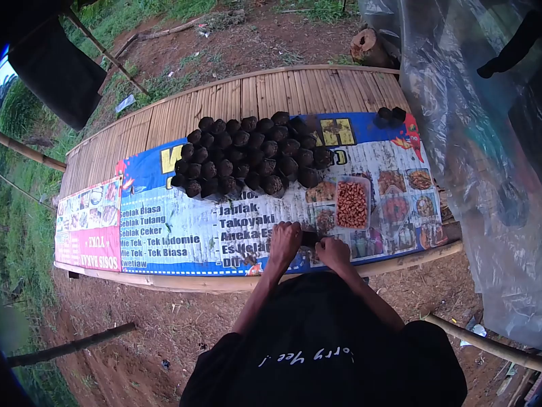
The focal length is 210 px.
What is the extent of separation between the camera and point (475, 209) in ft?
2.081

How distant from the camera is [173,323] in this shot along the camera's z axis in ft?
4.782

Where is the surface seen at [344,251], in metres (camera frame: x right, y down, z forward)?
(0.193, 0.128, 0.513)

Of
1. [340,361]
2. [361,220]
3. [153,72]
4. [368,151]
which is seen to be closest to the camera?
[340,361]

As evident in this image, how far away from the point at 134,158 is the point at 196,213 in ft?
1.599

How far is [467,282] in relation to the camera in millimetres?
1097

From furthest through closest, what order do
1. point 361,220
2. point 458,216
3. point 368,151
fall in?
point 458,216 → point 368,151 → point 361,220

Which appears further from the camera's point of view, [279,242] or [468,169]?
[468,169]

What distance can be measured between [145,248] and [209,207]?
0.355 metres

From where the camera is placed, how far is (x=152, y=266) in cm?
73.2

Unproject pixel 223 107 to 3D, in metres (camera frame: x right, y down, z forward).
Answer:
(-0.208, -0.409, 0.811)

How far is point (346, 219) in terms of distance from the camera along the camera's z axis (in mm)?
624

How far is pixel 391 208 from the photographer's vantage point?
0.634 metres

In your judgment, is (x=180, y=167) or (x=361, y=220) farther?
(x=180, y=167)

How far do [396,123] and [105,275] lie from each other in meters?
1.476

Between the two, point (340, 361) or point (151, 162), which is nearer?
point (340, 361)

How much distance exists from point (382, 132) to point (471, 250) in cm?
79.2

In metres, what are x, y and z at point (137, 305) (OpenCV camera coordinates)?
(-1.332, 0.984, 1.541)

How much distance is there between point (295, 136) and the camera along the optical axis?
0.662m

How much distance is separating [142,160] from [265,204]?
0.638 metres

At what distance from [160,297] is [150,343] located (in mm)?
604

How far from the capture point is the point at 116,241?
78.5cm

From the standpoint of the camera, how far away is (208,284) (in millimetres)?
688
